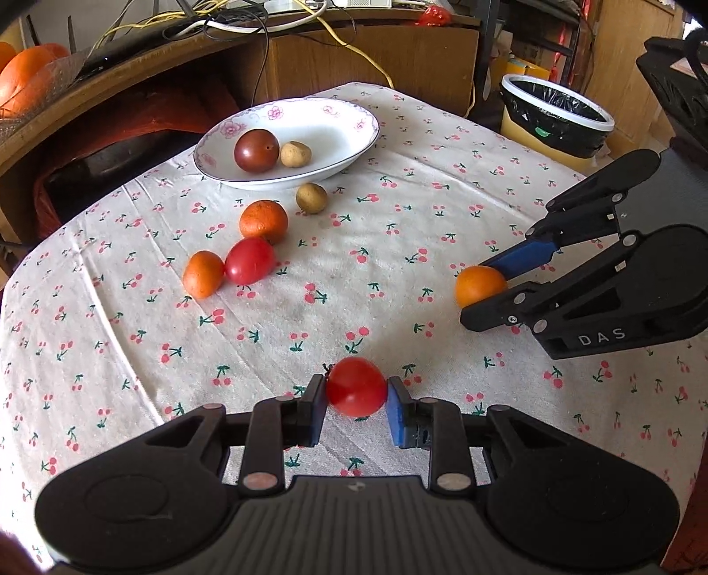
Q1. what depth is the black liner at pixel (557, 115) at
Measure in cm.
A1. Approx. 43.0 centimeters

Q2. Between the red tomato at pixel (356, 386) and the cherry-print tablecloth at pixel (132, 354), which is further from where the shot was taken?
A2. The cherry-print tablecloth

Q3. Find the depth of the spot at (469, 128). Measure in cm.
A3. Approx. 34.4 centimeters

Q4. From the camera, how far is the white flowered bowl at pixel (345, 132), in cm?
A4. Approx. 31.4 centimeters

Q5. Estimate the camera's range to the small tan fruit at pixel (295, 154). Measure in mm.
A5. Approx. 268 millimeters

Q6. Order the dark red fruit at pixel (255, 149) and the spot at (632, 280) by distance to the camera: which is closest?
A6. The spot at (632, 280)

